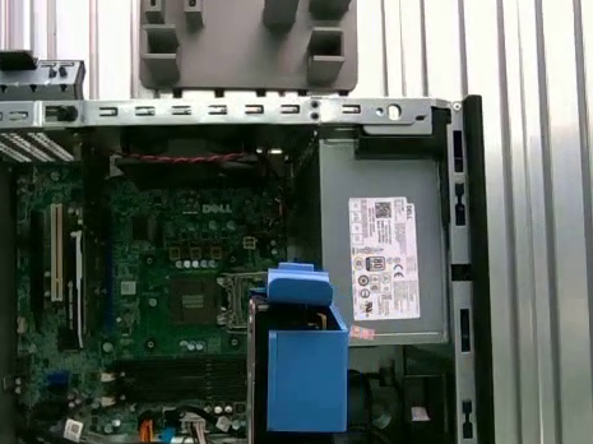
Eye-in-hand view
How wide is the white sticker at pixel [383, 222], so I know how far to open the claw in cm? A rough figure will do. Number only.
4
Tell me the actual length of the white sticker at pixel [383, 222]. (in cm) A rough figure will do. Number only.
8
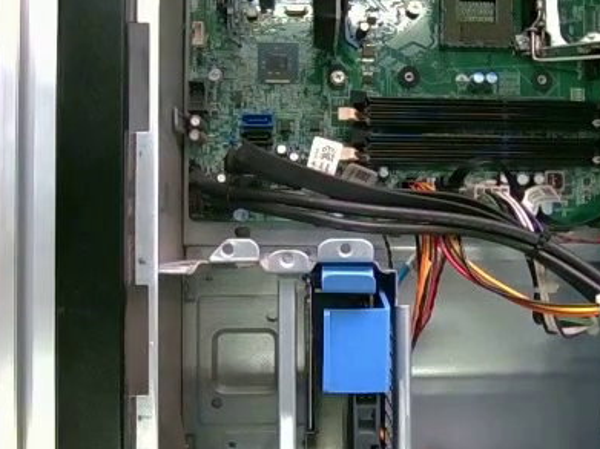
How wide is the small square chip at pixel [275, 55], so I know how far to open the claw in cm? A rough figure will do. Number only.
2
